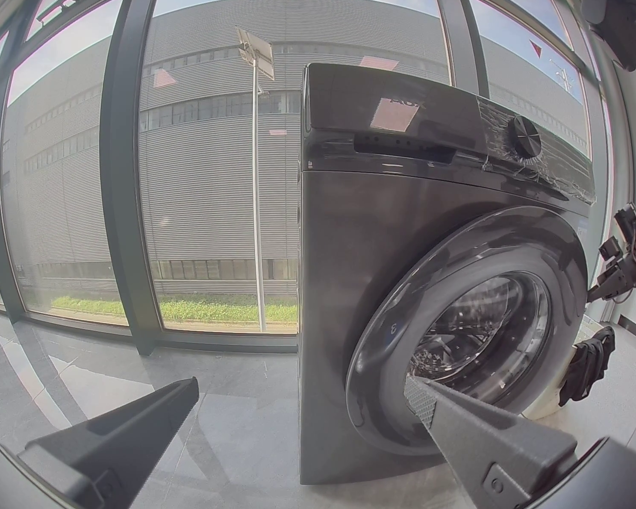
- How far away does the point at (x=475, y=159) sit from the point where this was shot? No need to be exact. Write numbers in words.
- twenty-two centimetres
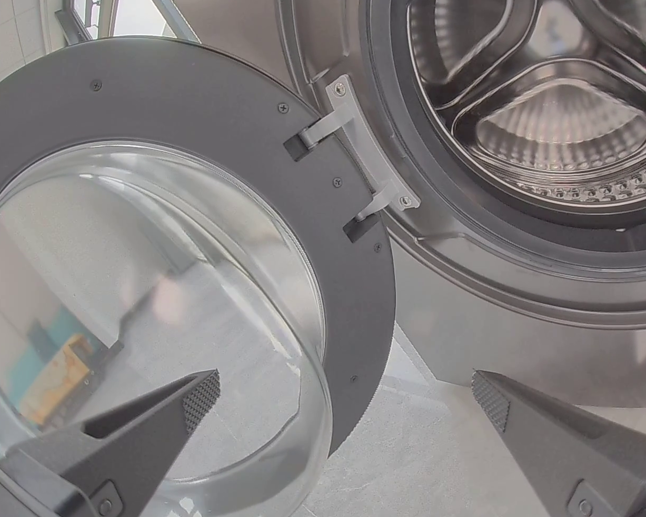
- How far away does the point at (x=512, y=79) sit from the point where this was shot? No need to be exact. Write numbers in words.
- thirty-one centimetres
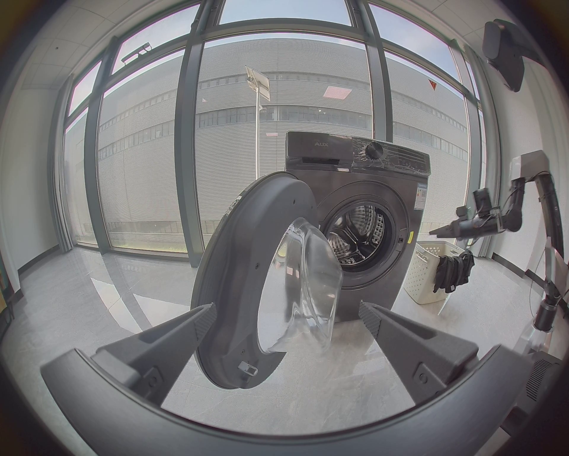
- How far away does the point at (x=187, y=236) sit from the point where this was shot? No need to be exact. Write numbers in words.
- one hundred eight centimetres
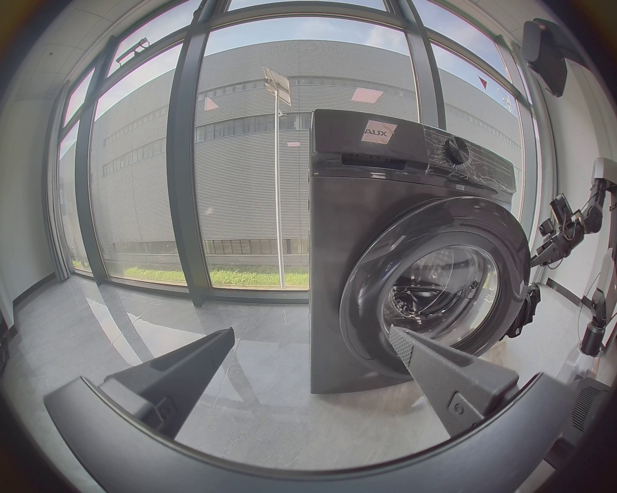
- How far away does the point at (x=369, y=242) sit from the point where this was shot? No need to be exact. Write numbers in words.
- thirty-one centimetres
